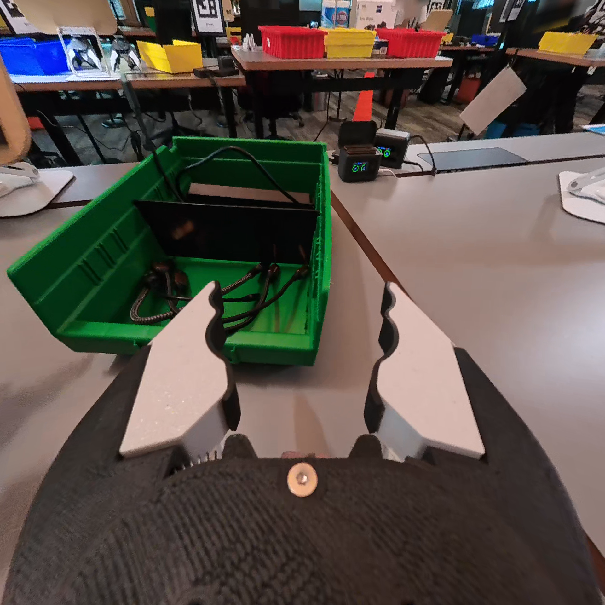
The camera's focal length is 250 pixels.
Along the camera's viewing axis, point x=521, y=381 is twenty-four centimetres out.
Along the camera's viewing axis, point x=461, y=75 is four hundred three centimetres out.
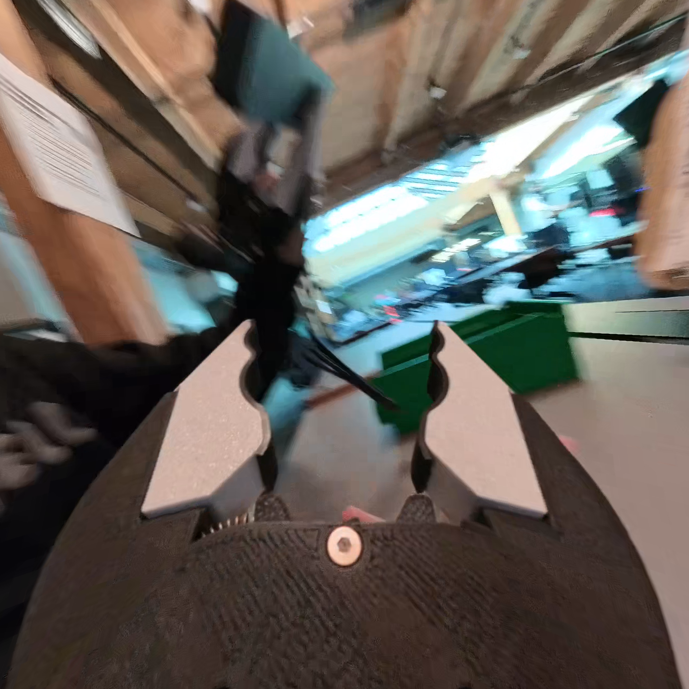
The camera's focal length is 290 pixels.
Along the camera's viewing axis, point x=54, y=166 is seventy-seven centimetres out.
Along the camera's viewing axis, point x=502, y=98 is four hundred ninety-one centimetres out.
